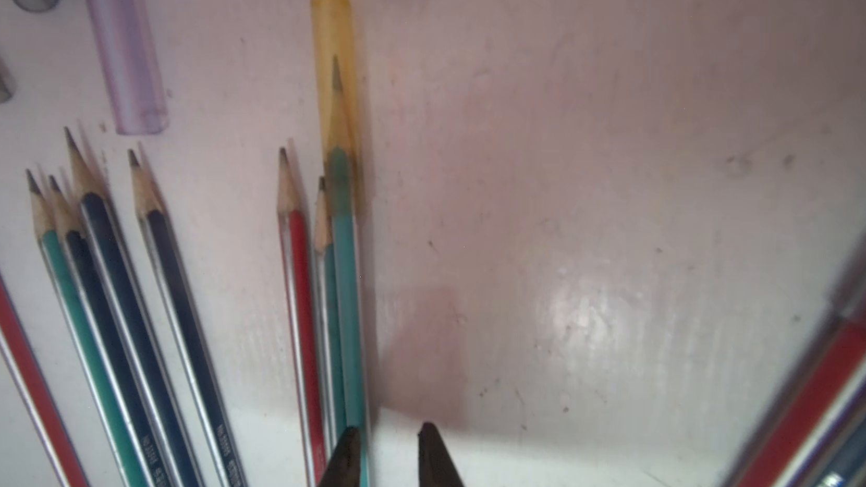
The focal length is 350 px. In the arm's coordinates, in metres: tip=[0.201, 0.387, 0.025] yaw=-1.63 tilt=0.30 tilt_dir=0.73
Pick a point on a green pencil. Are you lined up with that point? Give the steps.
Green pencil: pixel (348, 312)
Going straight down, the gripper lands at: (405, 408)
Error right in the picture ~ -0.016 m
Error up in the picture ~ 0.030 m
Picture right, in the arm's axes = (cos(yaw), sin(yaw)) = (cos(-1.63), sin(-1.63)) = (-0.059, -0.998)
Picture up, in the arm's axes = (-sin(yaw), cos(yaw)) = (0.998, -0.059)
Move = error right * picture right + error up * picture up = -0.016 * (-0.059, -0.998) + 0.030 * (0.998, -0.059) = (0.031, 0.014) m
New position = tip + move = (0.201, 0.387) + (0.031, 0.014) = (0.232, 0.401) m
Length of the move = sqrt(0.031**2 + 0.014**2) = 0.034 m
Lined up (within 0.02 m)? 0.034 >= 0.02, so no
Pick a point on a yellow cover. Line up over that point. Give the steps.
Yellow cover: pixel (334, 31)
Going straight down, the gripper lands at: (405, 408)
Error right in the picture ~ -0.018 m
Error up in the picture ~ 0.098 m
Picture right, in the arm's axes = (cos(yaw), sin(yaw)) = (cos(-1.63), sin(-1.63)) = (-0.059, -0.998)
Picture up, in the arm's axes = (-sin(yaw), cos(yaw)) = (0.998, -0.059)
Move = error right * picture right + error up * picture up = -0.018 * (-0.059, -0.998) + 0.098 * (0.998, -0.059) = (0.099, 0.012) m
New position = tip + move = (0.201, 0.387) + (0.099, 0.012) = (0.300, 0.399) m
Length of the move = sqrt(0.099**2 + 0.012**2) = 0.100 m
Already lined up (within 0.02 m)? 0.100 >= 0.02, so no
